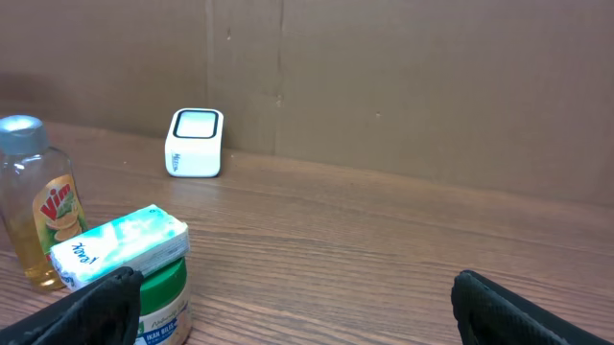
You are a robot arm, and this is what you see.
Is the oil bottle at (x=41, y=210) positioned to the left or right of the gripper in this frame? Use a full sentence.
To bring the tool in line with the oil bottle at (x=41, y=210), nudge it left.
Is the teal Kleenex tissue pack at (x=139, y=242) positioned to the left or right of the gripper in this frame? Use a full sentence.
To bring the tool in line with the teal Kleenex tissue pack at (x=139, y=242), nudge it left.
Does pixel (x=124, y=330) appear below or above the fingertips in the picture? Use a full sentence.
Pixel (x=124, y=330) appears below the fingertips in the picture.
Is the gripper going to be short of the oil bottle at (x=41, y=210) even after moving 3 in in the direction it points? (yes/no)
Yes
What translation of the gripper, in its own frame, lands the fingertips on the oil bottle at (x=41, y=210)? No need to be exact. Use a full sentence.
In the end effector's own frame, reaching the oil bottle at (x=41, y=210) takes a move of 9 in left, 3 in down and 6 in forward.
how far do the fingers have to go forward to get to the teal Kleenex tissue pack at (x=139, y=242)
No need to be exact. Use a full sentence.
Ignoring sideways offset, the teal Kleenex tissue pack at (x=139, y=242) is ahead of the fingertips along the approach axis by 4 in.
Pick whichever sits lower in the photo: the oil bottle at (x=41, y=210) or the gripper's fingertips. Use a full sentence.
The gripper's fingertips are lower in the photo.
